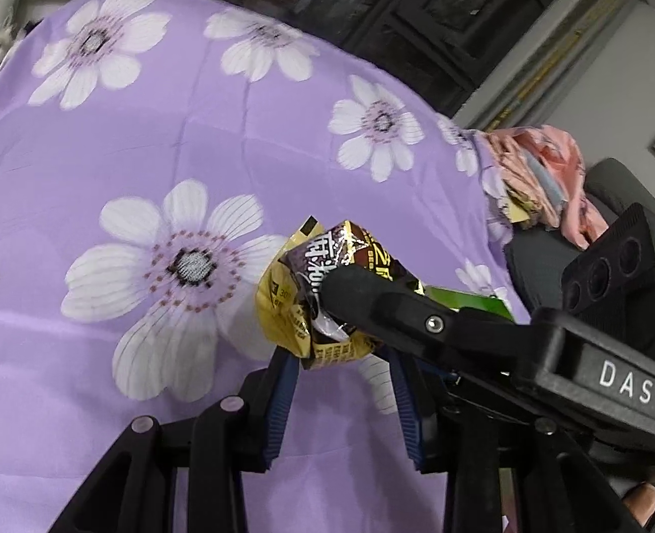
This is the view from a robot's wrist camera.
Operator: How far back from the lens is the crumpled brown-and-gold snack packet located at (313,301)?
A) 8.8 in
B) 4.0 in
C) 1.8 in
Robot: B)
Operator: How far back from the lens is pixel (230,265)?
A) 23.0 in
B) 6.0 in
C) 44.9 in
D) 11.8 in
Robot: D)
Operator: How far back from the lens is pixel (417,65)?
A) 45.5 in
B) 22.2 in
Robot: A)
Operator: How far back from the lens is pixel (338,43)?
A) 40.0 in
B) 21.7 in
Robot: A)
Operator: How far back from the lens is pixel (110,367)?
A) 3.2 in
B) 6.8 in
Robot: B)
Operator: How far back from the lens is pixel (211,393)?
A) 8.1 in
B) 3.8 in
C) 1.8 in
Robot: A)
